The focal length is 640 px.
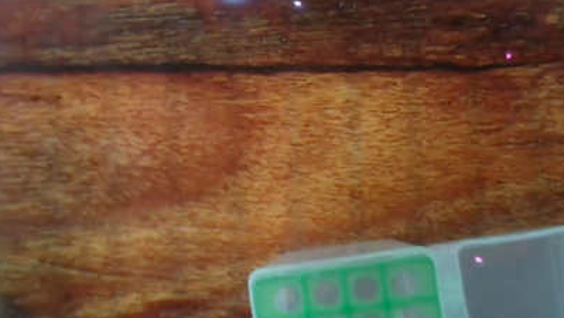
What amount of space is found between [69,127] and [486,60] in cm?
28.0

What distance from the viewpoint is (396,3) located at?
1.397 ft

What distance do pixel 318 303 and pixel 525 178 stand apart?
0.200 metres

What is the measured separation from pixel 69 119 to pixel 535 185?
31.1 cm

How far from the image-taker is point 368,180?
0.419m

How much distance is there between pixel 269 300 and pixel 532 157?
22.1 cm

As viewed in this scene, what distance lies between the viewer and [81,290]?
1.405 ft

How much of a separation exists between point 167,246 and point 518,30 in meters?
0.273

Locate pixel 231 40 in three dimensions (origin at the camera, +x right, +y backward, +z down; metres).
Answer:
(-0.034, -0.432, -0.079)

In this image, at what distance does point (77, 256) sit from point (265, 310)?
0.623ft

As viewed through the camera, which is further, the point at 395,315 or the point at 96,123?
the point at 96,123

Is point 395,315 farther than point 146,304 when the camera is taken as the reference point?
No

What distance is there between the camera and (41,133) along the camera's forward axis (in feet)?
1.433

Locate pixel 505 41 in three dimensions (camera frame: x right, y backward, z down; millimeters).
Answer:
(149, -419, -78)

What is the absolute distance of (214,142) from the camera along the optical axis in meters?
0.428

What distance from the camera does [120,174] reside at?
0.431m

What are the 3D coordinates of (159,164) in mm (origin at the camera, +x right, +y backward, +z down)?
(-81, -430, 4)

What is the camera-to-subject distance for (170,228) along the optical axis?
427 mm

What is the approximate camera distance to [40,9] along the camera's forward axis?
0.442 meters

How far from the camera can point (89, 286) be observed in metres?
0.428

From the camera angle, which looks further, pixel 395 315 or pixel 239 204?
pixel 239 204
